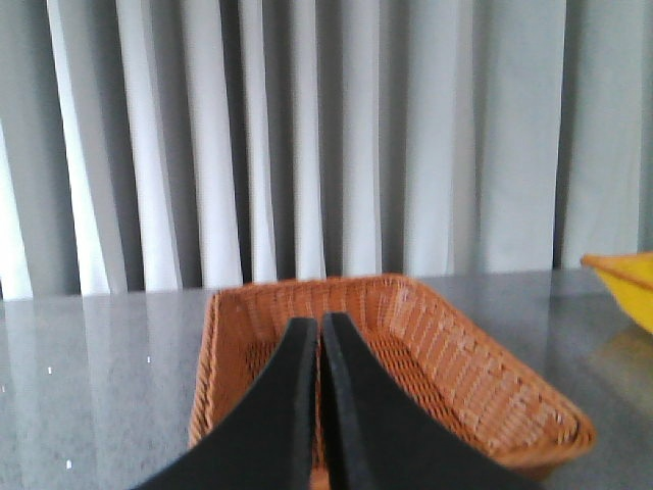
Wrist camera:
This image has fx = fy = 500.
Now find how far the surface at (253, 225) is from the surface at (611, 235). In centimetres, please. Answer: 59.6
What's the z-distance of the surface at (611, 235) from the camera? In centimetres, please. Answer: 84.6
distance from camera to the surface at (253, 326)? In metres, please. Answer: 0.559
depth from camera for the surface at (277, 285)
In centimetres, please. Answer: 57.3
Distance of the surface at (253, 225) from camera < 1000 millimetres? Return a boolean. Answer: true
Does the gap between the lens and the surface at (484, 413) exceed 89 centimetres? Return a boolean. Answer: false
